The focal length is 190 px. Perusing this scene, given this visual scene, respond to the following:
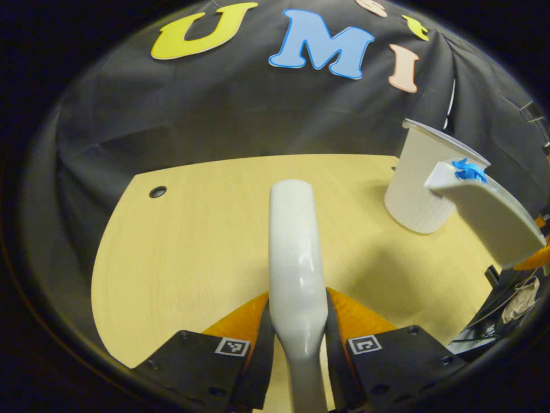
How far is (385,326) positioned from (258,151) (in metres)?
0.61

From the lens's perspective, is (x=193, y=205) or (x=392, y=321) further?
(x=193, y=205)

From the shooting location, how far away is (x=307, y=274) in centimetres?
11.1

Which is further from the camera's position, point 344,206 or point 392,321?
point 344,206

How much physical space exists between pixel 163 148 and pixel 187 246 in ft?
1.33

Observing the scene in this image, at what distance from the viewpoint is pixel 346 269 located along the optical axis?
0.29 meters

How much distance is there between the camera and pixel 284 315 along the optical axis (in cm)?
9.7

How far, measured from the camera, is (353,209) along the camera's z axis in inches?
16.51

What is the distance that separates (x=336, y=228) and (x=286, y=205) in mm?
261

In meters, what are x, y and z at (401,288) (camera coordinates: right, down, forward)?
(0.229, 0.175, 0.248)

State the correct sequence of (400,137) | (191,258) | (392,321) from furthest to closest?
1. (400,137)
2. (191,258)
3. (392,321)

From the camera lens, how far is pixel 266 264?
0.30 metres

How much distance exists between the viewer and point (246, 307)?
11.2 cm

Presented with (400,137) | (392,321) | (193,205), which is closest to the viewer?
(392,321)

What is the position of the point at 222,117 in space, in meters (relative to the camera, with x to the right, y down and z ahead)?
(-0.166, -0.302, 0.482)

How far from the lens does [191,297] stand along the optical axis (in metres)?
0.24

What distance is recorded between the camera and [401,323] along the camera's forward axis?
0.633ft

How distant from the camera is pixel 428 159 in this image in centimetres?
25.8

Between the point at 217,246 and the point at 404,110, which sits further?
the point at 404,110

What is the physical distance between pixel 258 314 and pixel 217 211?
0.33 metres

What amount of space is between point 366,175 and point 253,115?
43.1cm

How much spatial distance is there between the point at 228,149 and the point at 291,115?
23.8 cm

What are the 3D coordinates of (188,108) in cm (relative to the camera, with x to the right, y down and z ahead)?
(-26.7, -32.7, 43.1)
